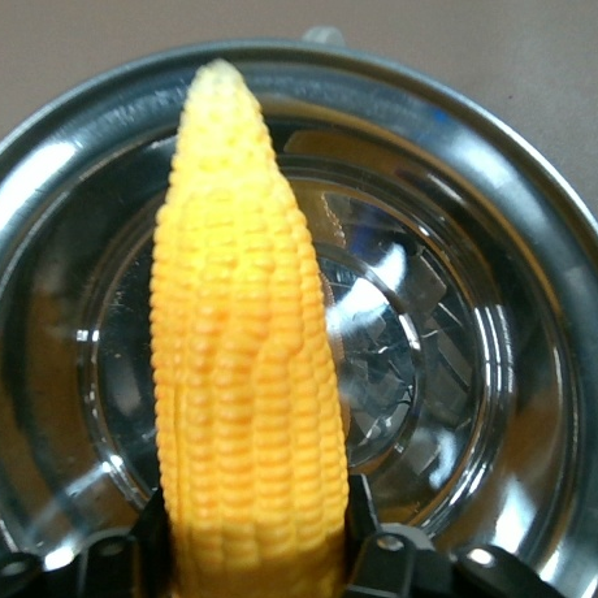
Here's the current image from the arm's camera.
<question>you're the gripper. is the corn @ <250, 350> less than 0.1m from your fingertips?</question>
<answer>Yep</answer>
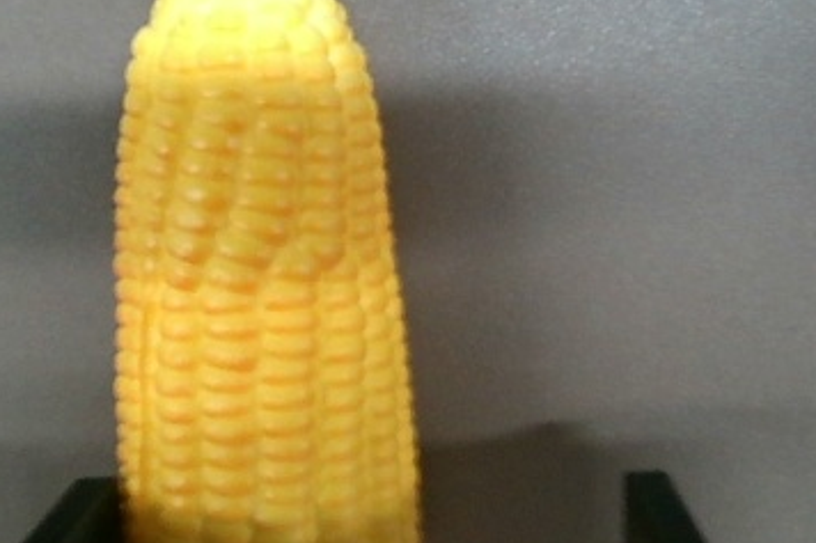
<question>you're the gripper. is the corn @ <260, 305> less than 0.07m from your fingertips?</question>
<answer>Yep</answer>
